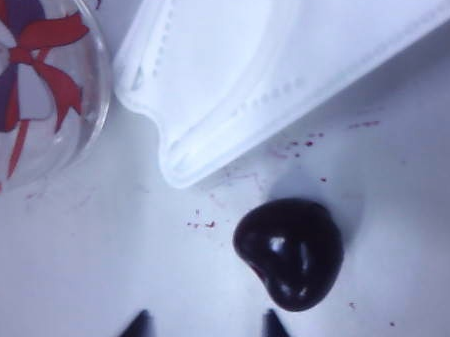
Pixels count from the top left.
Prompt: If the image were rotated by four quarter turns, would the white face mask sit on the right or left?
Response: Right

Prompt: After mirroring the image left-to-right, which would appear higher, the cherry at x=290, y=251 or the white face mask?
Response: The white face mask

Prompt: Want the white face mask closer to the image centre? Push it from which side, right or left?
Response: Right

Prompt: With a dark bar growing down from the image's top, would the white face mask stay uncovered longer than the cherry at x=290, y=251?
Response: No

